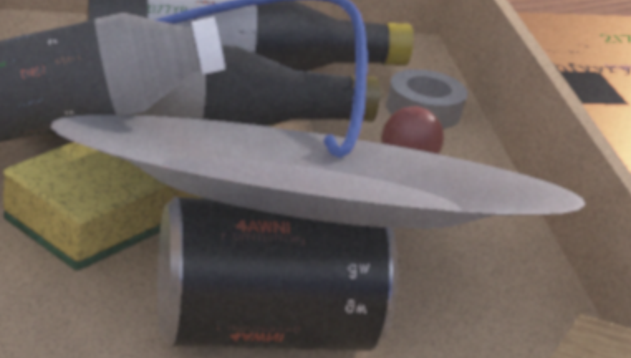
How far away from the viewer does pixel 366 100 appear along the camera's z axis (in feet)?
2.535

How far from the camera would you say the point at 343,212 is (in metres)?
0.514

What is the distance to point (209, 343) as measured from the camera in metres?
0.568

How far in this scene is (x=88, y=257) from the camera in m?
0.630

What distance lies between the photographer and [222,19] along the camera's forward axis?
0.811 m

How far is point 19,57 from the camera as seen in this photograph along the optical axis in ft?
2.114
